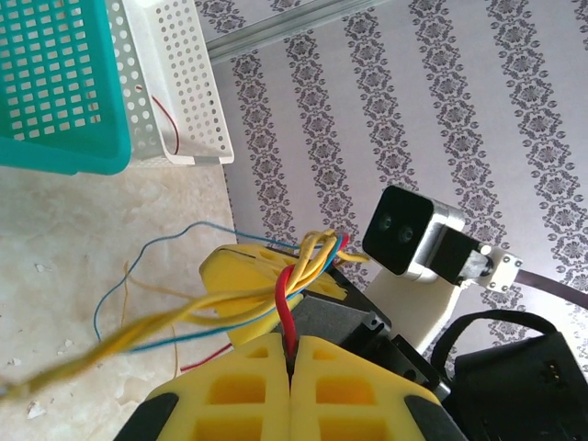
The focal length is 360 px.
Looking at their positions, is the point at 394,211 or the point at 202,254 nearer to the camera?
the point at 394,211

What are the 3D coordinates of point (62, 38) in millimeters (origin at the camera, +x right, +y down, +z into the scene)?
(-192, -158, 304)

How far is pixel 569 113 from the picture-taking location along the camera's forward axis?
0.652 m

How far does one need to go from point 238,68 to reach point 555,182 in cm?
69.4

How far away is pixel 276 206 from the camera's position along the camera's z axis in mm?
802

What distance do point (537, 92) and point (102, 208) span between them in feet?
2.490

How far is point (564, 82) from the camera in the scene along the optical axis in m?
0.655

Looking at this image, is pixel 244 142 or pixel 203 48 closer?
pixel 203 48

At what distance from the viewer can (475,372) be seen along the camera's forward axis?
7.67 inches

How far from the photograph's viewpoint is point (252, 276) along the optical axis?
0.145 meters

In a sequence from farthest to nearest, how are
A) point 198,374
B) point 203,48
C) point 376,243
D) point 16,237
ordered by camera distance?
point 203,48
point 16,237
point 376,243
point 198,374

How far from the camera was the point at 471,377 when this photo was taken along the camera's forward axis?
0.194 metres

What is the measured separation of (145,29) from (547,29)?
715 mm

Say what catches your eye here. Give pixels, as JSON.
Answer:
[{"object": "cables", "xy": [312, 262]}]

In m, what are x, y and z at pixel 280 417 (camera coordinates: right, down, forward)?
(-0.001, 0.031, 0.058)

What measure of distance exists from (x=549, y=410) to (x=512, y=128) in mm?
649

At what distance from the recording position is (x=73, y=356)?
1.076 feet

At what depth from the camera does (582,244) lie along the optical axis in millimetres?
642
